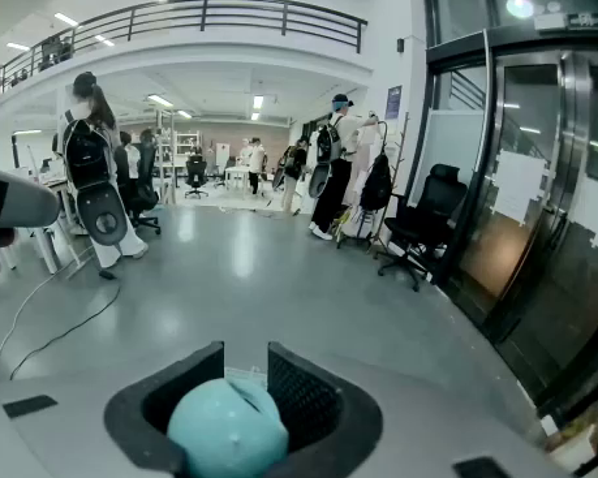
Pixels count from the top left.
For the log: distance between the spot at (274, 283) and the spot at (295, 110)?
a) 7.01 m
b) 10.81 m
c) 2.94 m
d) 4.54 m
d)
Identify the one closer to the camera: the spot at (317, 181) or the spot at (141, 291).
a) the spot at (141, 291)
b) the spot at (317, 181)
a)
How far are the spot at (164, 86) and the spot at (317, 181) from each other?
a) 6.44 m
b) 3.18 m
b)
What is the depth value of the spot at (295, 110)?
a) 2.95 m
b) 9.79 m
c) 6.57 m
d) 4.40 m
d)
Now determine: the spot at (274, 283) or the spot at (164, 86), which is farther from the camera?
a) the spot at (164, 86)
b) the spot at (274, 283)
a)
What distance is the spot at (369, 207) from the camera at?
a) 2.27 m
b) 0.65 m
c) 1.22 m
a)
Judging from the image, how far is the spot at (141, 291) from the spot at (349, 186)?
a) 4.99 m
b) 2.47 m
b)
